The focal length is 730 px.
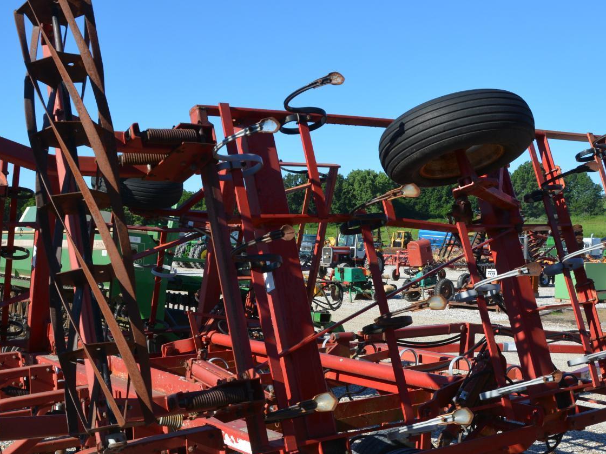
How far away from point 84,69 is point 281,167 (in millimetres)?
1463

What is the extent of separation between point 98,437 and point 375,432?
1648mm

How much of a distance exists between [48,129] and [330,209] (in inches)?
79.6

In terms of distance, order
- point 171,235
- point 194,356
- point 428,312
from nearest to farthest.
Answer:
point 194,356
point 171,235
point 428,312

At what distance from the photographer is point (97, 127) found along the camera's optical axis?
2.89m

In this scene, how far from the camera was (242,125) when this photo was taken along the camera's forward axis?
424 centimetres

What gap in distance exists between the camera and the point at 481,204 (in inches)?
186

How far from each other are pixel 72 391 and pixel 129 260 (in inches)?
24.8

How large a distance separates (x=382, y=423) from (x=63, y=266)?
7216 mm

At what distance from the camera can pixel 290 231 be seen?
3713 millimetres

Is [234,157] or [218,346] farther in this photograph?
[218,346]

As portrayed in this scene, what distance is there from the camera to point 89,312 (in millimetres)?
2913

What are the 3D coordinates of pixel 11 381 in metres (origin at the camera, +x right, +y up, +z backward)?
(-2.05, -1.08, -5.06)

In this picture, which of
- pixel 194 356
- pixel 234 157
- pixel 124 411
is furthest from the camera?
pixel 194 356

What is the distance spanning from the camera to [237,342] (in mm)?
3398

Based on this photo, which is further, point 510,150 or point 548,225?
point 548,225

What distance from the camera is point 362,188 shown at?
66332 millimetres

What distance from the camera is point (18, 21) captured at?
302cm

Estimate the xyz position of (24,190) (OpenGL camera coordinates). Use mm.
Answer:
(-1907, 249, -4975)

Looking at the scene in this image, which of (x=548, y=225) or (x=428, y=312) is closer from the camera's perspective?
(x=548, y=225)

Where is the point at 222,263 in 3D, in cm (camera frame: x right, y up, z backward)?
(-38, -17, -339)

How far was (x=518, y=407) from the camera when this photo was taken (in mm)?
4571

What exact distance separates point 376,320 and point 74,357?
63.4 inches
